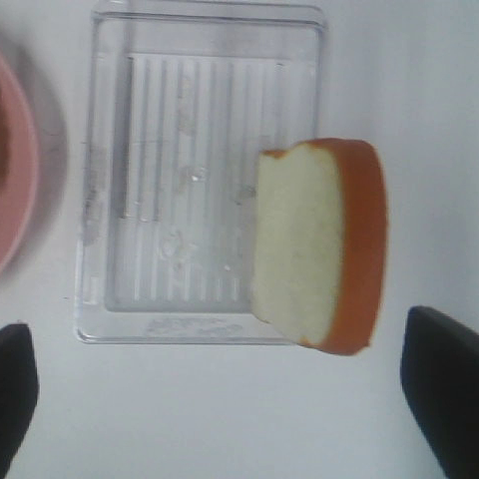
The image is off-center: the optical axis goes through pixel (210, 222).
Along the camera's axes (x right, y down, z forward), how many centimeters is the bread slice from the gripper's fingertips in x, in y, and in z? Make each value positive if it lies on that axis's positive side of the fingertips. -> 4.7, -2.1, 10.7
